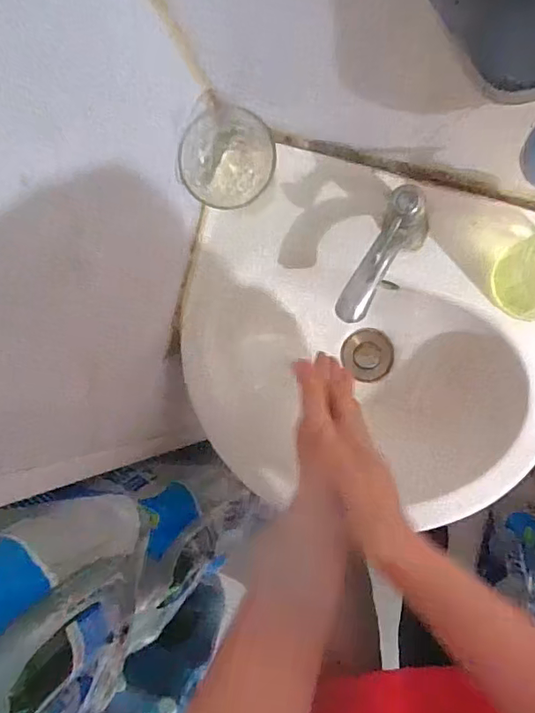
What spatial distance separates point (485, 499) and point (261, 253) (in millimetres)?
345

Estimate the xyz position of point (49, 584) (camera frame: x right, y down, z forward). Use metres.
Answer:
(-0.137, 0.144, 0.331)

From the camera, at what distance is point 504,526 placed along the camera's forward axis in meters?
1.031

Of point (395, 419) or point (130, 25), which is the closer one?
point (130, 25)

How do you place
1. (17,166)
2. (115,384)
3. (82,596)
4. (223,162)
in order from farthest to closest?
(223,162) → (115,384) → (82,596) → (17,166)

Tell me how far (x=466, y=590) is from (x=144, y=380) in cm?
35.3

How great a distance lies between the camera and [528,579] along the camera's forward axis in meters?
0.938

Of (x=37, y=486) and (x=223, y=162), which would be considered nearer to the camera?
(x=37, y=486)

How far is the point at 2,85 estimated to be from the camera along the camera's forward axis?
29.0 cm

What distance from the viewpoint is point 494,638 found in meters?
0.352

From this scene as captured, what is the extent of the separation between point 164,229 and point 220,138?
0.113 meters

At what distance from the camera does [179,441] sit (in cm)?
63.6

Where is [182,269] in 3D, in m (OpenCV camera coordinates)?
(-0.086, -0.088, 0.551)

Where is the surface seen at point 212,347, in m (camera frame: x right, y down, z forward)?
(-0.059, -0.009, 0.582)

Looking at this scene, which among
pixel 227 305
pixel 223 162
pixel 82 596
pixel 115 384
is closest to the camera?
pixel 82 596

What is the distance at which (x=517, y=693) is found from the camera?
334 mm

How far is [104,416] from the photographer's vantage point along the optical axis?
47.8cm

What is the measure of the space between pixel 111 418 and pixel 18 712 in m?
0.233

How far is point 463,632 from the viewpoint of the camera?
36.3cm

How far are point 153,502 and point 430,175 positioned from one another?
436mm

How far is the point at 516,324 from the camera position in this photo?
50.1 cm

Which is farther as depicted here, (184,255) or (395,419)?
(395,419)

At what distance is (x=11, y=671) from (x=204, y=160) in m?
0.434
